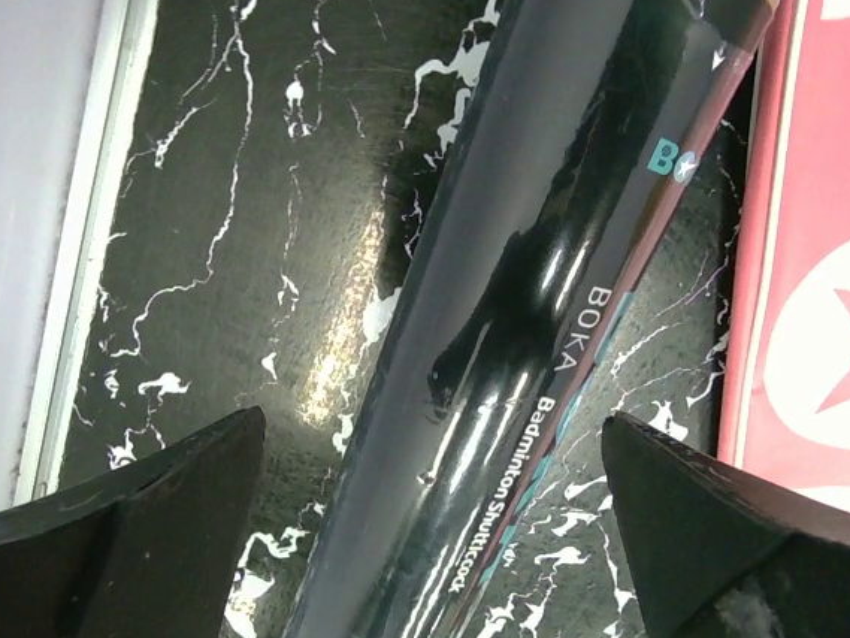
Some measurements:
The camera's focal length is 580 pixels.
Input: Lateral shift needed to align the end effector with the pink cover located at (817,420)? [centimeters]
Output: 14.3 cm to the right
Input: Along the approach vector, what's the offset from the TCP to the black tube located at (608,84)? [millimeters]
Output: roughly 54 mm
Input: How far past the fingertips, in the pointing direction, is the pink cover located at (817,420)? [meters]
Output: roughly 0.038 m
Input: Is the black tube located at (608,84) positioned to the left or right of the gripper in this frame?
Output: right
